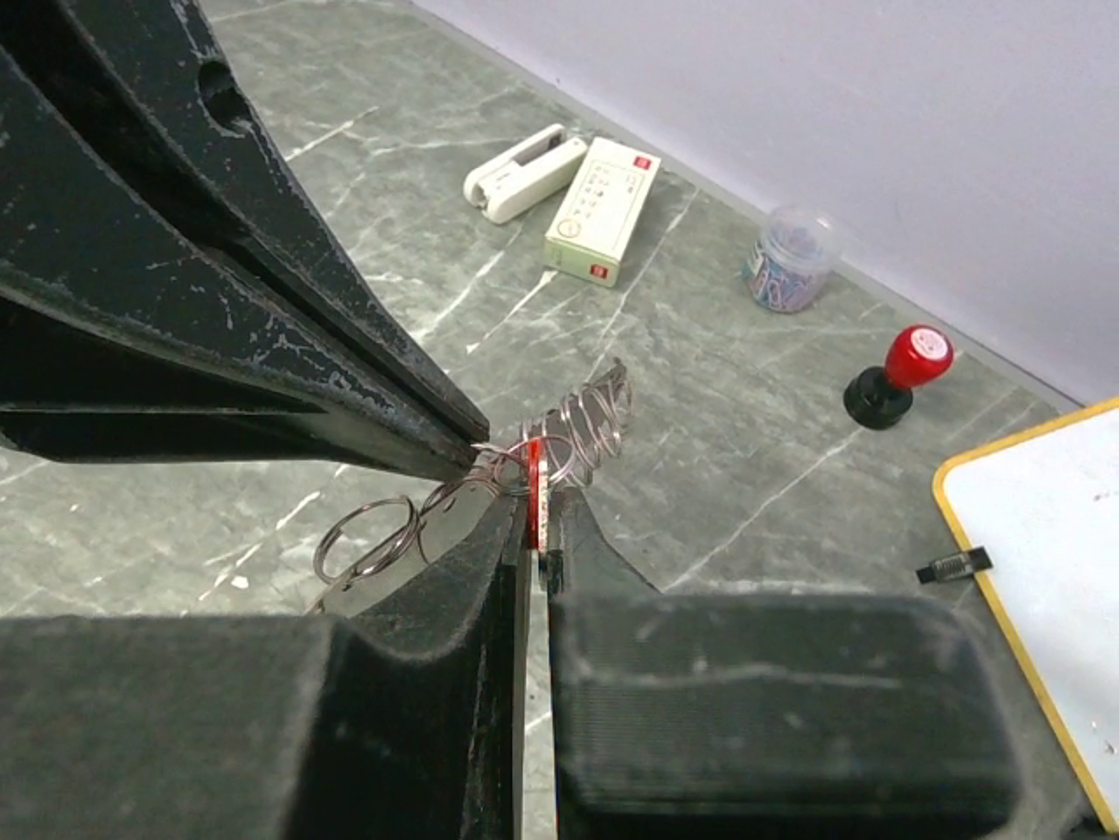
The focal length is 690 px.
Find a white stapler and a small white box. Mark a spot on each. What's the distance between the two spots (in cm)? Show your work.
White stapler: pixel (537, 167), depth ≈ 52.1 cm
Small white box: pixel (588, 235), depth ≈ 48.3 cm
Offset across the image ≈ 7.3 cm
Depth offset = 52.1 - 48.3 = 3.8 cm
Straight-line distance = sqrt(offset across the image^2 + depth offset^2) = sqrt(7.3^2 + 3.8^2) = 8.2 cm
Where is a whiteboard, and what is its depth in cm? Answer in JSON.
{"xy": [1032, 497], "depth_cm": 40.1}
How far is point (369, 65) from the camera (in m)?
0.60
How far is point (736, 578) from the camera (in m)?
0.41
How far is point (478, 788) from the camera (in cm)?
6.4
